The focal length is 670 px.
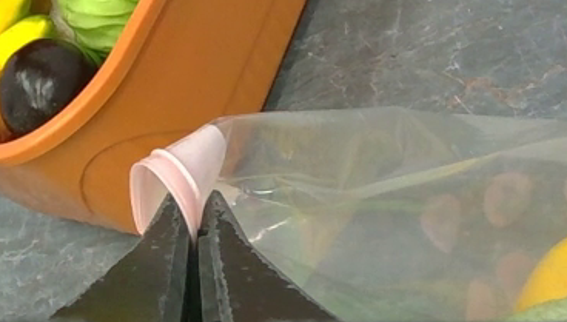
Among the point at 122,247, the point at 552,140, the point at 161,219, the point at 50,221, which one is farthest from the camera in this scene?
the point at 50,221

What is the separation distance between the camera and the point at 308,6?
55.7 cm

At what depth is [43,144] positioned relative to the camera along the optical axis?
34.9 cm

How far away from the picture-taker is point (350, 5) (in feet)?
1.754

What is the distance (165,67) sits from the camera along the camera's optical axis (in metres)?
0.387

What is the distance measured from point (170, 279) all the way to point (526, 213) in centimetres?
33.7

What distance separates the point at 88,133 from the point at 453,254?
221 mm

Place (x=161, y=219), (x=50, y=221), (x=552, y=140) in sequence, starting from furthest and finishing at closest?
(x=50, y=221), (x=552, y=140), (x=161, y=219)

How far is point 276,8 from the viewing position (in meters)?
0.487

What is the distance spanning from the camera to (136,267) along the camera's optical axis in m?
0.098

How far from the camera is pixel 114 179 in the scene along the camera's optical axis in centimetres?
40.1

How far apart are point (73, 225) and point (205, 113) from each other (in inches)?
7.99

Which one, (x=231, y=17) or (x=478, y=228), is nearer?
(x=478, y=228)

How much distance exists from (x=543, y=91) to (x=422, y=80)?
77mm

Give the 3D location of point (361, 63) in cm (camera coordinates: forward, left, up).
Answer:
(49.8, -5.5, 7.2)

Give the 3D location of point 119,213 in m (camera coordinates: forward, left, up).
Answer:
(0.439, 0.111, -0.035)

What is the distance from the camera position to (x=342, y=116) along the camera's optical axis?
468 mm

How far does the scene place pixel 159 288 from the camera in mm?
90

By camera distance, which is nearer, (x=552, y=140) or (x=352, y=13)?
(x=552, y=140)

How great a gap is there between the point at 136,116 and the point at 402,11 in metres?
0.230

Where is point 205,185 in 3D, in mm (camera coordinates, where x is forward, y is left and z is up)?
(128, 15, -5)

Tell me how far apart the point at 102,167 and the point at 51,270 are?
0.197 meters

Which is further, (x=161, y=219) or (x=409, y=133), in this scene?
(x=409, y=133)
